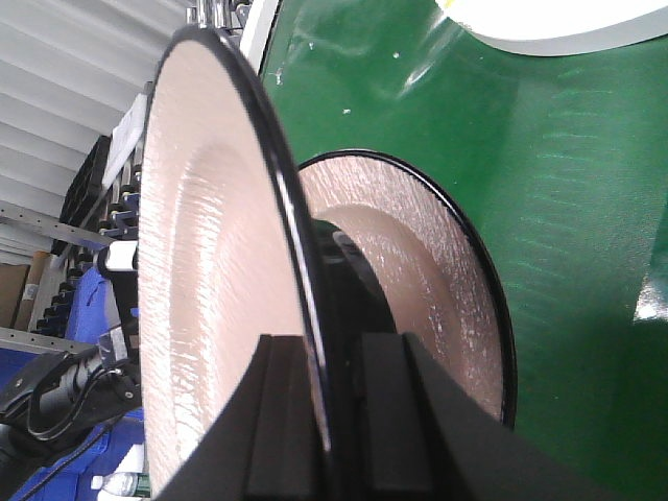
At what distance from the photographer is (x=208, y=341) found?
229 mm

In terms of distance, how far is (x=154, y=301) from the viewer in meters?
0.244

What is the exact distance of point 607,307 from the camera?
345 millimetres

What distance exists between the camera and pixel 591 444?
1.055ft

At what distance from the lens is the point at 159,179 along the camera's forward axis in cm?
22.4

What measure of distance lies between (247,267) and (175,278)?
0.055 metres

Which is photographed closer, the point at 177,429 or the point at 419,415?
the point at 419,415

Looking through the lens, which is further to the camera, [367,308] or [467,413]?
[367,308]

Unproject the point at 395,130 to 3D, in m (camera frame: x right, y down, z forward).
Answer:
(0.070, -0.120, 0.595)

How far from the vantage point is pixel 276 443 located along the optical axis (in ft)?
0.257

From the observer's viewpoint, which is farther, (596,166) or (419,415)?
(596,166)

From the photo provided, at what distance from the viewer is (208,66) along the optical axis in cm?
13.7

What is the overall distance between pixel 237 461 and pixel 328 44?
77.3cm

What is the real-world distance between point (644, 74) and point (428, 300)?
10.90 inches

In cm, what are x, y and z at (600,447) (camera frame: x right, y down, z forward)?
(16.1, 12.8, 31.7)

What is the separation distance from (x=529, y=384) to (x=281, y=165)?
1.076ft

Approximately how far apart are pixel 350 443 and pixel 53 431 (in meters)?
0.454

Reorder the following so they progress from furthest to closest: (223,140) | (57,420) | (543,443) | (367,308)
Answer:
(57,420) > (543,443) > (223,140) > (367,308)

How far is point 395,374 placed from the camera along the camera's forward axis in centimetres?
9.3

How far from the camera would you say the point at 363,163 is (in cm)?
23.8

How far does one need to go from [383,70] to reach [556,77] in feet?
0.849

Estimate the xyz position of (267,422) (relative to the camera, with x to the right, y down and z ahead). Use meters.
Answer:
(-0.011, 0.030, 0.083)

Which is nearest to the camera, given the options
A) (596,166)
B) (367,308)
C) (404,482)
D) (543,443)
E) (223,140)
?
(404,482)
